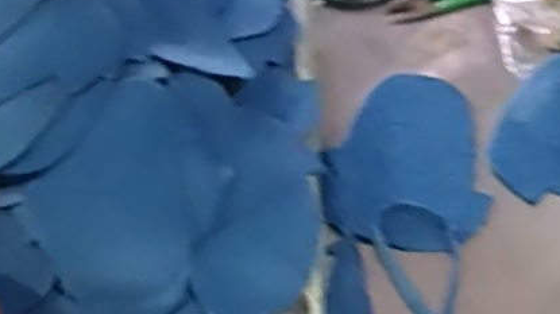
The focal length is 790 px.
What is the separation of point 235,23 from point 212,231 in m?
0.186

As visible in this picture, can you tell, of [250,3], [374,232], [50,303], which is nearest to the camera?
[50,303]

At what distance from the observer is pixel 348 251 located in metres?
0.545

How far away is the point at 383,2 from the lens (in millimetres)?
720

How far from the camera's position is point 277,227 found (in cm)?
51.5

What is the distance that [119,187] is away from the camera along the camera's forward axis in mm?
495

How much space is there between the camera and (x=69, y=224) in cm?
49.3

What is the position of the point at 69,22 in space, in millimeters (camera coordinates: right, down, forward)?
(-133, -86, 511)

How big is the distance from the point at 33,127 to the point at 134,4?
11.9 cm

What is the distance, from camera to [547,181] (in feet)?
1.826

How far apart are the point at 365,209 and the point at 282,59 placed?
14.2 centimetres

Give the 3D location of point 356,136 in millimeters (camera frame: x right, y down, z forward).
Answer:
(58, -15, 588)

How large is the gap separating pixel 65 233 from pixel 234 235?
0.104 metres

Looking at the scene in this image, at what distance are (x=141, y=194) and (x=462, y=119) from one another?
26.4 centimetres

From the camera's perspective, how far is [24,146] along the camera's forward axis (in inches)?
18.75

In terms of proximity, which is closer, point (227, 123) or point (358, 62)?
point (227, 123)

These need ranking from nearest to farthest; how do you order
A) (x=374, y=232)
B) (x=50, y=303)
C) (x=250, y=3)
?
(x=50, y=303)
(x=374, y=232)
(x=250, y=3)

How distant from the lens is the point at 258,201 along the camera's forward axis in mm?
518

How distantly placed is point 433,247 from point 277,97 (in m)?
0.160

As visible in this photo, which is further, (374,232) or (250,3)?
(250,3)

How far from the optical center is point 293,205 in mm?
526

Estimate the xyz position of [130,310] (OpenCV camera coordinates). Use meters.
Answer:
(-0.093, 0.096, 0.494)
